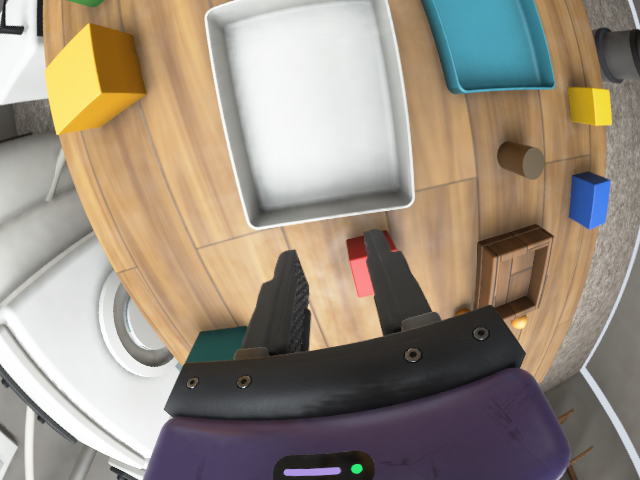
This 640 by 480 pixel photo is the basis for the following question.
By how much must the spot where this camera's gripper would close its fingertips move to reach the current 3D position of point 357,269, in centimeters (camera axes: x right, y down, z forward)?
(2.9, 1.8, 11.2)

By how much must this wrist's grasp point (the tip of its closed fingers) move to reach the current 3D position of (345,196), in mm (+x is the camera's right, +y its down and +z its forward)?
(19, -59, 127)

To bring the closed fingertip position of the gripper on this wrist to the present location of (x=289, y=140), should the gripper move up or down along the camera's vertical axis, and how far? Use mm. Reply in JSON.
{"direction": "up", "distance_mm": 114}

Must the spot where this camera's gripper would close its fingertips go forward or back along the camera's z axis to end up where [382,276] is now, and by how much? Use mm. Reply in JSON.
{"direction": "back", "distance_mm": 50}

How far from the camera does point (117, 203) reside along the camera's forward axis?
0.287m

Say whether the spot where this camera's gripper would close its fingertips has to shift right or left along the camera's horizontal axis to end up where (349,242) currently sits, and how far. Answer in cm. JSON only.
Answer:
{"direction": "right", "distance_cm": 2.4}

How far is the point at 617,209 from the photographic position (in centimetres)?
105.0

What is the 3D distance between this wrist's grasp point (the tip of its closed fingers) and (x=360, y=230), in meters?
0.154

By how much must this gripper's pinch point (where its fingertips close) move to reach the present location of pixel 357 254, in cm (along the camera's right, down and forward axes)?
(3.0, 0.3, 11.4)

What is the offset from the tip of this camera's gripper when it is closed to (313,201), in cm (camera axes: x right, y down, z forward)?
(-1.6, -5.4, 12.9)

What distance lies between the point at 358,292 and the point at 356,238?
0.062 metres

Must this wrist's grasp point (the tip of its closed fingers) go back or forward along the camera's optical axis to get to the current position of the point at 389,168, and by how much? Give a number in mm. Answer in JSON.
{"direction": "forward", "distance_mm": 113}

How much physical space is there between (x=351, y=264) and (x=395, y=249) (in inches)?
1.84

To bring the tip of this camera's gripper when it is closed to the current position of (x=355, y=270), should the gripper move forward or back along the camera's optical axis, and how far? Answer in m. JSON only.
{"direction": "forward", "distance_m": 0.113}

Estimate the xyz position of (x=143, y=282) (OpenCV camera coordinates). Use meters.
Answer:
(-0.273, 0.066, 0.342)

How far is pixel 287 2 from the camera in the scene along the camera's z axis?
0.177 metres

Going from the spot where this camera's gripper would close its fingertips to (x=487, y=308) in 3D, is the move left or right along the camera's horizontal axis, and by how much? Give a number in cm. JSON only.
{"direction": "right", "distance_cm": 3.6}

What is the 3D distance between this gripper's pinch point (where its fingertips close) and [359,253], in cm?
11.9

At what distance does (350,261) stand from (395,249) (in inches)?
1.84

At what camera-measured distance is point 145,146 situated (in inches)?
10.07
